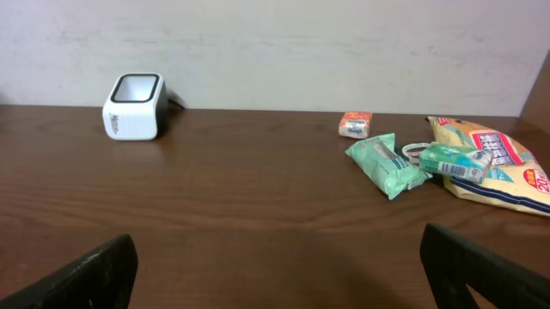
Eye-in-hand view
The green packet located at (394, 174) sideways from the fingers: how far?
Right 158 mm
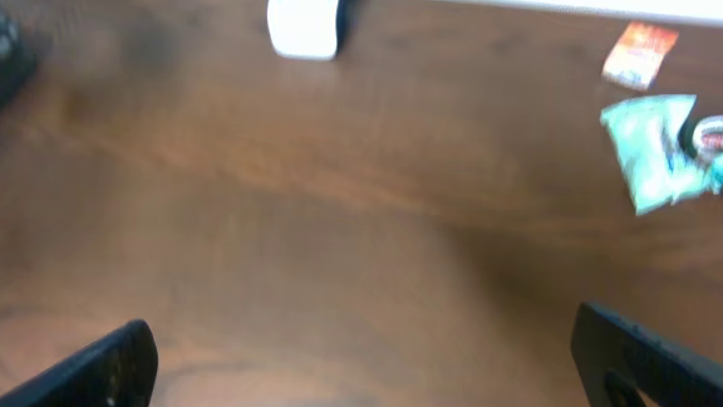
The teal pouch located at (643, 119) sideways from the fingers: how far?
Right 292 mm
